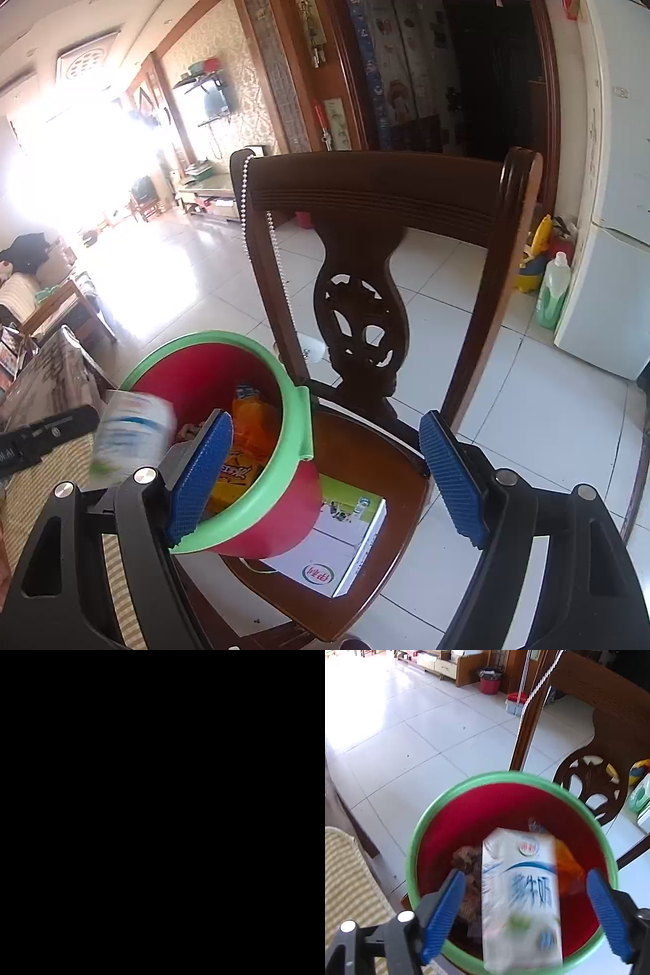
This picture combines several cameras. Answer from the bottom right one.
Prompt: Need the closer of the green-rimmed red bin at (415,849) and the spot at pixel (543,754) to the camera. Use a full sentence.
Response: Of the spot at pixel (543,754) and the green-rimmed red bin at (415,849), the one nearer the lens is the green-rimmed red bin at (415,849).

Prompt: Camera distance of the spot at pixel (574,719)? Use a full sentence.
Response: From the lens, the spot at pixel (574,719) is about 1.95 m away.

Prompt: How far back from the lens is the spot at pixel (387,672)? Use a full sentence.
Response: The camera sees the spot at pixel (387,672) at a depth of 2.43 m.

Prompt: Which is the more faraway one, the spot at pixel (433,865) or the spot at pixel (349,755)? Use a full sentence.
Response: Of the spot at pixel (433,865) and the spot at pixel (349,755), the camera is farther from the spot at pixel (349,755).

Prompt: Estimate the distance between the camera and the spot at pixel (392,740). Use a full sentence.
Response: Along the camera's viewing axis, the spot at pixel (392,740) is 1.54 m out.

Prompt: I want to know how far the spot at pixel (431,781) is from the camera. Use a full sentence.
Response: Measured from the camera, the spot at pixel (431,781) is 1.32 m away.

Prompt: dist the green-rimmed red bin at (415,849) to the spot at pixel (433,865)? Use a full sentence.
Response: The 3D distance between the green-rimmed red bin at (415,849) and the spot at pixel (433,865) comes to 0.06 m.

